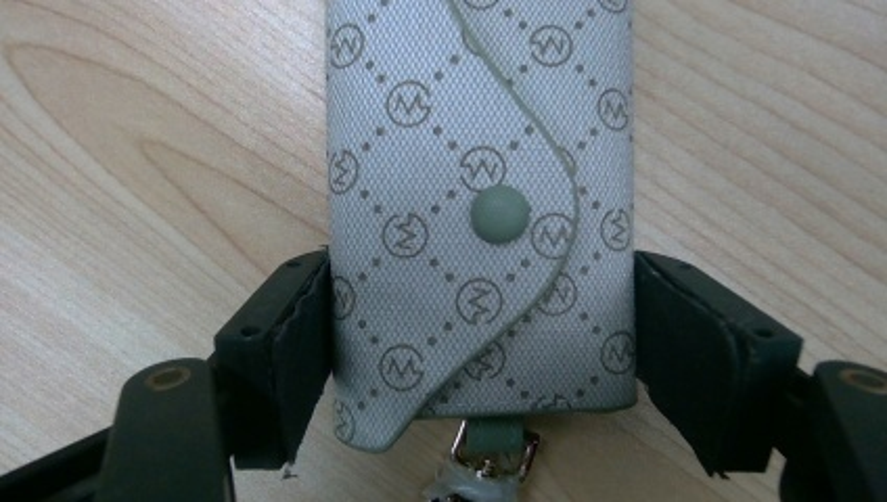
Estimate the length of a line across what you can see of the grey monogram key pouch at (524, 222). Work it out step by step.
Physical size: about 5.2 cm
Opposite edges: (333, 225), (630, 221)
Size in pixels = sqrt((630 - 333)^2 + (225 - 221)^2) = 297 px
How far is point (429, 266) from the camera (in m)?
0.075
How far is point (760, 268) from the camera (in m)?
0.110
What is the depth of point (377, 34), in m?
0.073
